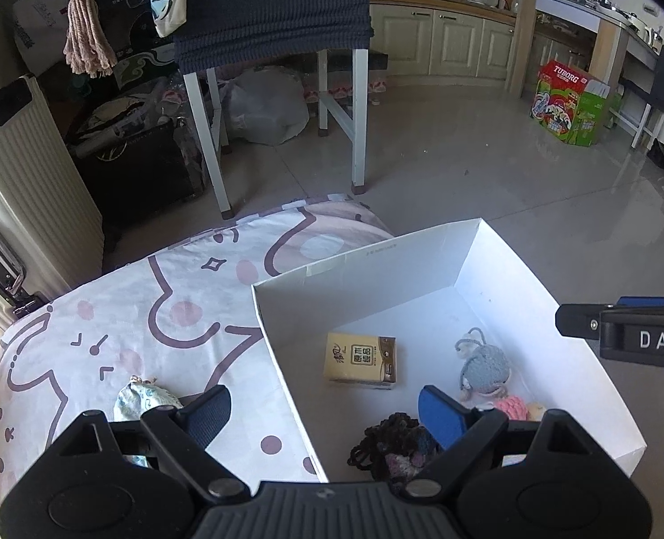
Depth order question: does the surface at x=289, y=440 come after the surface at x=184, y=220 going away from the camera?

no

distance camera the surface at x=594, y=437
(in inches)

approx. 9.0 in

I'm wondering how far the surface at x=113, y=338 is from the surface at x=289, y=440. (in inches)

approx. 11.1 in

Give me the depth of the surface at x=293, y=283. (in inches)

approx. 11.7 in

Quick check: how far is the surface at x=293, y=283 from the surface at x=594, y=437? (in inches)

approx. 13.7 in

